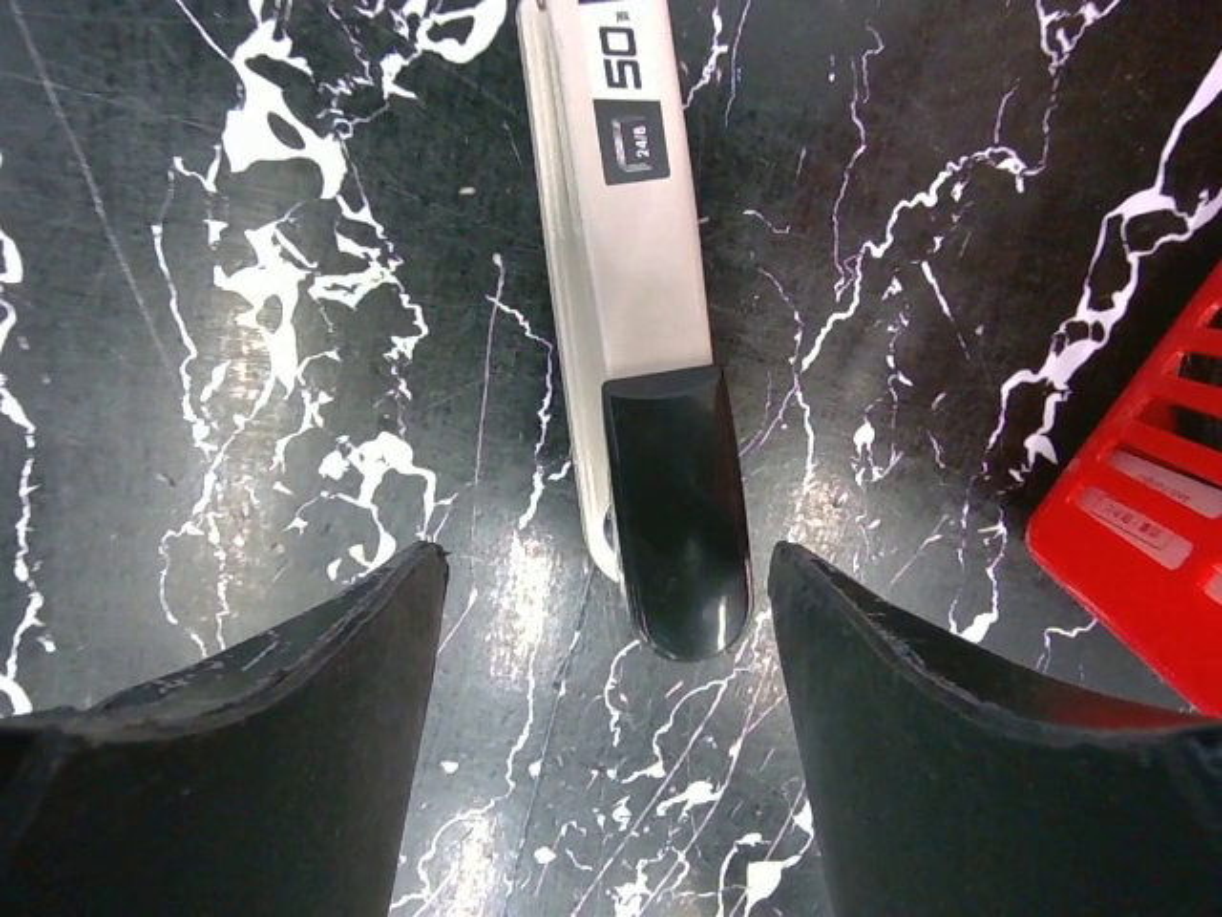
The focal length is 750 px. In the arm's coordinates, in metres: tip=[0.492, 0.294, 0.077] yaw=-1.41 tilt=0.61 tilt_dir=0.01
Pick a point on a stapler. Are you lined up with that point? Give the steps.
Stapler: at (652, 425)
Where the gripper would land, going straight down: (605, 547)
Offset right in the picture ≈ 0.009 m
Offset up in the picture ≈ 0.027 m
Picture right, in the arm's axes = (cos(yaw), sin(yaw)) = (cos(-1.41), sin(-1.41)) = (0.160, -0.987)
Picture up, in the arm's axes = (-sin(yaw), cos(yaw)) = (0.987, 0.160)
Move = offset right * picture right + offset up * picture up = 0.009 * (0.160, -0.987) + 0.027 * (0.987, 0.160) = (0.028, -0.005) m
Target = tip + move = (0.492, 0.294) + (0.028, -0.005) = (0.520, 0.289) m
Length of the move = sqrt(0.028^2 + (-0.005)^2) = 0.028 m
Lined up (within 0.02 m)? 0.028 >= 0.02, so no
